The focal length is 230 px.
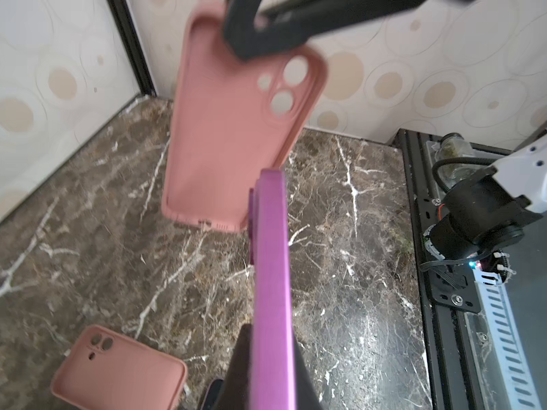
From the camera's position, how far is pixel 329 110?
0.613 metres

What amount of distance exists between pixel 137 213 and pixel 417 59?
2.070 feet

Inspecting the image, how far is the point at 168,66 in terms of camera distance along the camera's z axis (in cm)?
62.7

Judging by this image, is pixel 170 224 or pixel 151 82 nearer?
pixel 170 224

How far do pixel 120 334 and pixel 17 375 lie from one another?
121mm

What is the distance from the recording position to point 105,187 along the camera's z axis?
1.449 ft

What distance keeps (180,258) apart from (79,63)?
1.580 feet

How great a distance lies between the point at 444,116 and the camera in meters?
0.561

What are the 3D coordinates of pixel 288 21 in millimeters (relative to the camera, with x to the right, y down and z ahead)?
(6, -71, 94)

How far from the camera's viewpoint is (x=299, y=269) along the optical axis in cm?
37.5

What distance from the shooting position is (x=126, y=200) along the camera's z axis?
428 mm

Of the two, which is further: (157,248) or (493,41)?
(493,41)

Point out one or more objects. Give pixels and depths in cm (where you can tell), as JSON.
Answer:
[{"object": "purple phone", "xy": [272, 284]}, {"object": "pink case", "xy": [224, 142], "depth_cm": 14.9}]

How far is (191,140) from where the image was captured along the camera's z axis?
14.3 cm

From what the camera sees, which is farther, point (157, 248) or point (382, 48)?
point (382, 48)

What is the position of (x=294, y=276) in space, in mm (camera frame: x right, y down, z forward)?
(33, 107, 368)

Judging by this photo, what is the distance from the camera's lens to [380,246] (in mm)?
409

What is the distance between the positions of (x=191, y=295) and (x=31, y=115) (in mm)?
462
